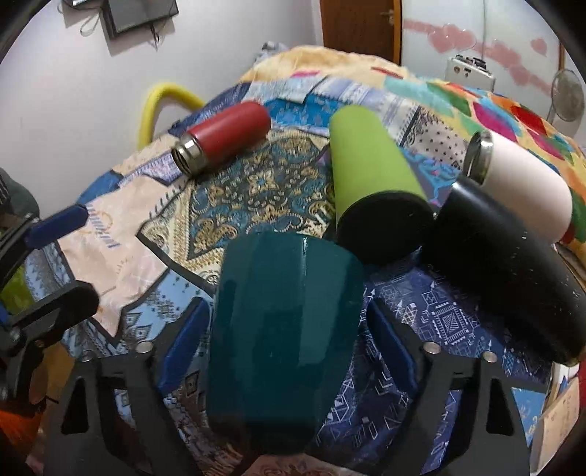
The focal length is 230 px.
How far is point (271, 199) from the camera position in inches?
8.23

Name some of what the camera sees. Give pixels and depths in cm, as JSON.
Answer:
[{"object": "teal cup", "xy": [282, 329], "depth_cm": 7.7}, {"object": "green bottle", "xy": [370, 172], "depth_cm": 12.7}]

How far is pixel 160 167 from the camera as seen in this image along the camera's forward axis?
0.288 metres

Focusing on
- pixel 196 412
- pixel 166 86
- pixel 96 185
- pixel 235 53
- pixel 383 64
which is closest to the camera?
pixel 196 412

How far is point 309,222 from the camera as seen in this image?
0.183 meters

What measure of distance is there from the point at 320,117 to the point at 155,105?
1025 millimetres

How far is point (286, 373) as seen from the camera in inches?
2.89

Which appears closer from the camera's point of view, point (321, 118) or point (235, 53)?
point (321, 118)

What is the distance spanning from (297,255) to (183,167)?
21.3 centimetres

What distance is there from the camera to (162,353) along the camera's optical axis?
0.216ft

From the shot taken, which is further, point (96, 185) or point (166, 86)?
point (166, 86)

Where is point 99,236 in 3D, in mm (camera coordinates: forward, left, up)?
(198, 219, 7)

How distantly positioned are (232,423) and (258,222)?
153 millimetres

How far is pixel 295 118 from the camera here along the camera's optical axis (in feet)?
1.462

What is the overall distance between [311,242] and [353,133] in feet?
0.432

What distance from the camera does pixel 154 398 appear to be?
0.148 feet

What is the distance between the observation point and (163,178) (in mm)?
262

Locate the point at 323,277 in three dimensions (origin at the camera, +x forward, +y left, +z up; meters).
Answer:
(0.084, -0.014, -0.013)
